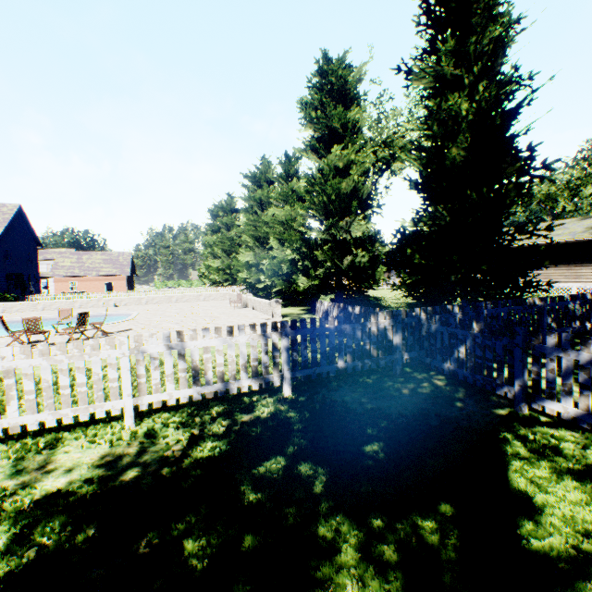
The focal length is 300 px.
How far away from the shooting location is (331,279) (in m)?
16.6

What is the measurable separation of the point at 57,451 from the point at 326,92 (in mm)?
17172

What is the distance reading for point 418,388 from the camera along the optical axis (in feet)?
19.3

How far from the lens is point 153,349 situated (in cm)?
477

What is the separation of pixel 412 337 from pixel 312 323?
8.51ft

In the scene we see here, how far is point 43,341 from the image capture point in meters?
11.5

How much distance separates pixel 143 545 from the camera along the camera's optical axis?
2592 mm

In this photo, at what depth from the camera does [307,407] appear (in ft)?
17.0

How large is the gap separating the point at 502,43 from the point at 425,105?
2341 millimetres

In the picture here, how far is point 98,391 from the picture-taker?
4.55 metres

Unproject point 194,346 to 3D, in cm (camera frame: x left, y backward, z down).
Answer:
(171, -500, 85)

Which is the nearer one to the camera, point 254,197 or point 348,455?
point 348,455

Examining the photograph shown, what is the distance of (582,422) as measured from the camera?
401 cm

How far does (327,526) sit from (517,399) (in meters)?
3.91

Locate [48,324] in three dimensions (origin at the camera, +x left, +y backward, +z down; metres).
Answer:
(16.89, -20.20, 1.93)

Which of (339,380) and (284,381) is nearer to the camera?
(284,381)

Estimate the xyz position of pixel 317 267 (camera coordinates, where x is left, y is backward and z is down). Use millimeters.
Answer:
(-1137, -15477, -1475)

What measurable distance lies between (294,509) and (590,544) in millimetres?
2456

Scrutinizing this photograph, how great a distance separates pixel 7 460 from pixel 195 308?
18720 millimetres

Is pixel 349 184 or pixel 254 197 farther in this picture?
pixel 254 197

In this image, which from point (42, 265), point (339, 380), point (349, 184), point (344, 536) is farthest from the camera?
point (42, 265)

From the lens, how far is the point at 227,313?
18.7 meters

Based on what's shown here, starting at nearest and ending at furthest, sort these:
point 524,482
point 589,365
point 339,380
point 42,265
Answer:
1. point 524,482
2. point 589,365
3. point 339,380
4. point 42,265
